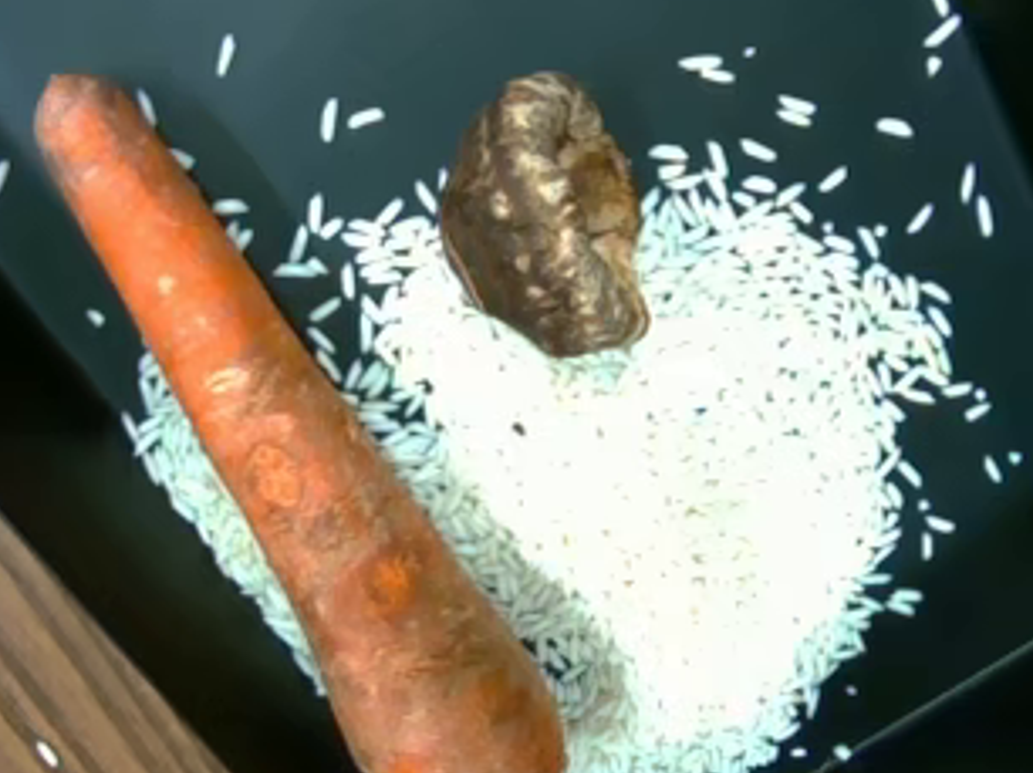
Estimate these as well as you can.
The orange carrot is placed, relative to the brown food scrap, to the left in this shot.
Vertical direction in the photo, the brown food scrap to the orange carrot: down.
